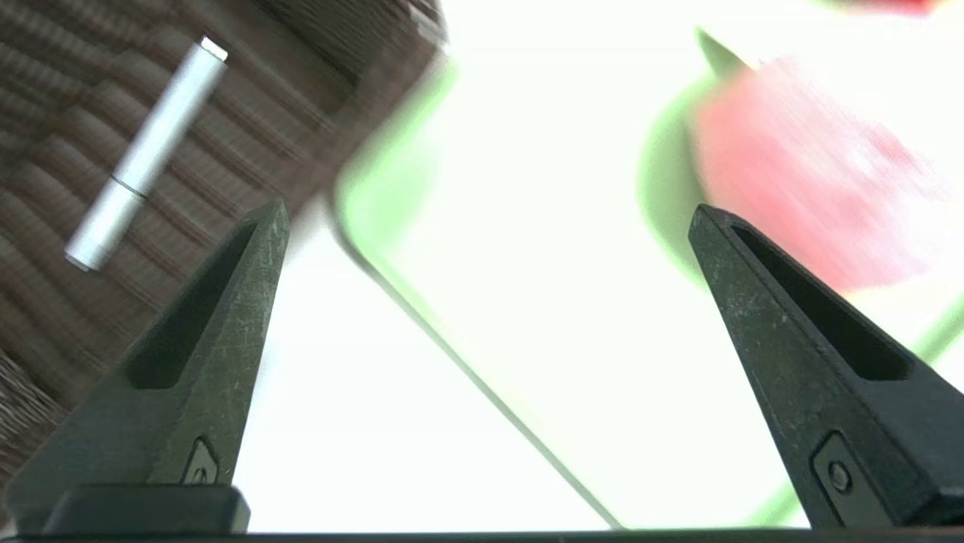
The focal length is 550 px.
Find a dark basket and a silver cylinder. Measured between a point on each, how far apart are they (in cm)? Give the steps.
Dark basket: at (3, 183), depth ≈ 30.2 cm
Silver cylinder: at (147, 154), depth ≈ 29.8 cm
Difference across the image ≈ 8.4 cm
Depth difference = 30.2 − 29.8 = 0.4 cm
Distance = √(difference across the image² + depth difference²) = √(8.4² + 0.4²) = 8.4 cm
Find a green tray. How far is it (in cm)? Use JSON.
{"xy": [391, 160], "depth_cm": 30.0}
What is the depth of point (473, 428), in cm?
27.8
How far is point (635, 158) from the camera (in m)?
0.289
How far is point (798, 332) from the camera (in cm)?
8.4
